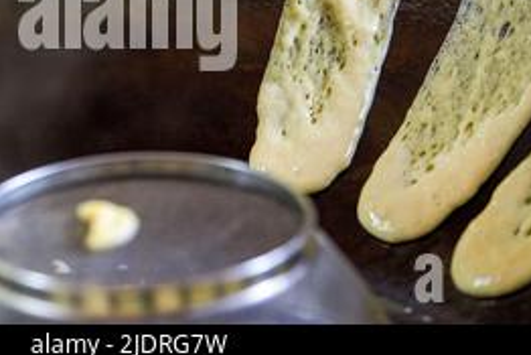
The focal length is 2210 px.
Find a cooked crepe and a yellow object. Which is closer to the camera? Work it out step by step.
Cooked crepe: at (333, 31), depth ~ 163.0 cm
Yellow object: at (108, 224), depth ~ 105.0 cm
Depths: 105.0 < 163.0
Closer to the camera: yellow object
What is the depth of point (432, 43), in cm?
161.6
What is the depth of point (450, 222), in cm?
148.9
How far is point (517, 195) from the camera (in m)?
1.472
